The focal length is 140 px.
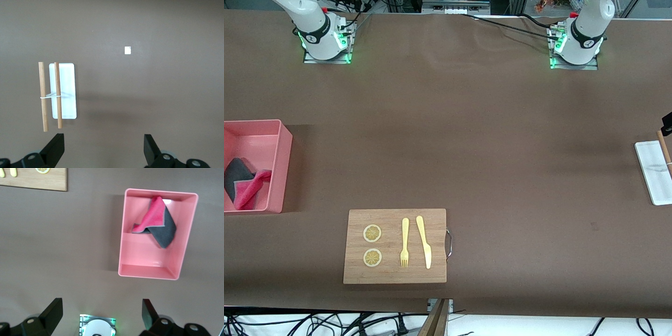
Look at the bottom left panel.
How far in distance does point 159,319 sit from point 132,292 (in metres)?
0.585

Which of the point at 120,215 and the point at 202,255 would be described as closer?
the point at 120,215

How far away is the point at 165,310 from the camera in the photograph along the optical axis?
2.302 ft

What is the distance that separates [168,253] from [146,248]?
0.101 metres

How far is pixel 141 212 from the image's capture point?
562 millimetres

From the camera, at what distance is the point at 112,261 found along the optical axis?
0.630m

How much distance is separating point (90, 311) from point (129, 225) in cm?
48.8

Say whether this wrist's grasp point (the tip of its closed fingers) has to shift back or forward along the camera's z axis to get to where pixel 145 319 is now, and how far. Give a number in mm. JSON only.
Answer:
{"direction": "back", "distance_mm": 31}

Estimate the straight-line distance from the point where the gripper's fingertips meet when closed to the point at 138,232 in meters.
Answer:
0.412

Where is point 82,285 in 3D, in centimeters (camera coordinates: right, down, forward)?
(-15.3, 16.3, 67.3)

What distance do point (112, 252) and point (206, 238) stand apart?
0.413 meters

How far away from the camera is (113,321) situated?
736mm

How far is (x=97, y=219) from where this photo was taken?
57.5cm

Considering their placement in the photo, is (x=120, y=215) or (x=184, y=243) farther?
(x=120, y=215)

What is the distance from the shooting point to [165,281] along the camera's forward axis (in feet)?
2.136

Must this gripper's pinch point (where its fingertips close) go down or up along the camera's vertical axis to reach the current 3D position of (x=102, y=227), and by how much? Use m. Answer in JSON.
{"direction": "up", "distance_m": 0.167}

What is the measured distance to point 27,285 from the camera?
0.684m

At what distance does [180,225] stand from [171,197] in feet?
0.371

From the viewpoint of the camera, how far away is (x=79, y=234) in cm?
59.6

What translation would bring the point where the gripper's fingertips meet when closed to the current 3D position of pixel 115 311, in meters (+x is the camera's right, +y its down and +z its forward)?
(0.027, 0.251, 0.551)

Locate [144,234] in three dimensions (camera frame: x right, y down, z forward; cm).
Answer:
(13.5, -7.9, 59.0)

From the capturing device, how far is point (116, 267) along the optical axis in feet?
2.092

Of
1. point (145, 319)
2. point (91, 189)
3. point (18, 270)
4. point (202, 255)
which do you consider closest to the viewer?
point (145, 319)

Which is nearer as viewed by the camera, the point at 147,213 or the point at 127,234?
the point at 147,213

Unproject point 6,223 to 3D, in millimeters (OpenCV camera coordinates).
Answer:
(-468, -127, 592)

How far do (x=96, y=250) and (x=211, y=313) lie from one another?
67.8cm

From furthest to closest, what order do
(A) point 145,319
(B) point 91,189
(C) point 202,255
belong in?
(C) point 202,255 → (B) point 91,189 → (A) point 145,319
